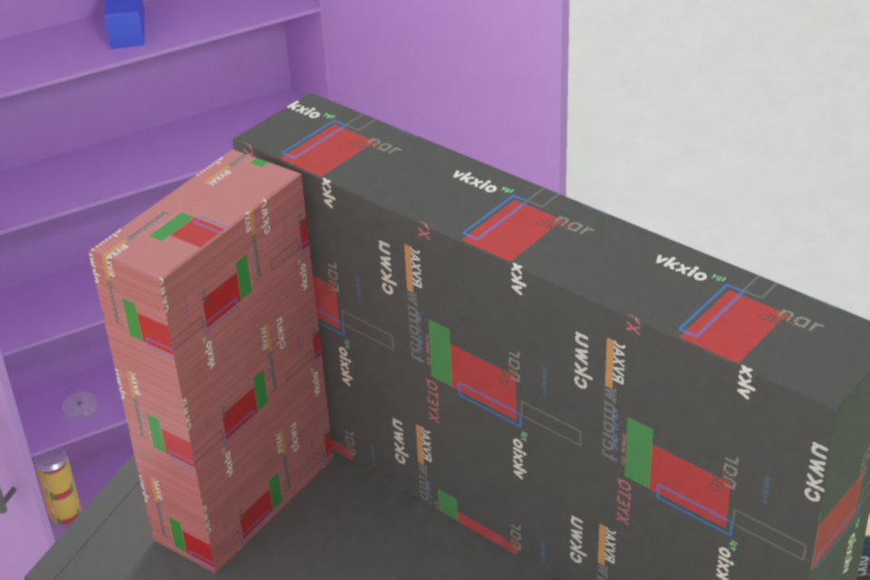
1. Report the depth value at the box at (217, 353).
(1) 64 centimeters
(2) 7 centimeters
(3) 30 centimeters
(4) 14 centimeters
(1)
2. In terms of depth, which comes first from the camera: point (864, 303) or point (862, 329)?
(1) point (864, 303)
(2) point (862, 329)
(2)
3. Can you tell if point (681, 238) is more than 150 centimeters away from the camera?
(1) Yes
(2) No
(1)
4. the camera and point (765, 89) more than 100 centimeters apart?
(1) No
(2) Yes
(2)
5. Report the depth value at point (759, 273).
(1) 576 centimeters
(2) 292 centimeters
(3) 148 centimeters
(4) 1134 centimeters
(2)
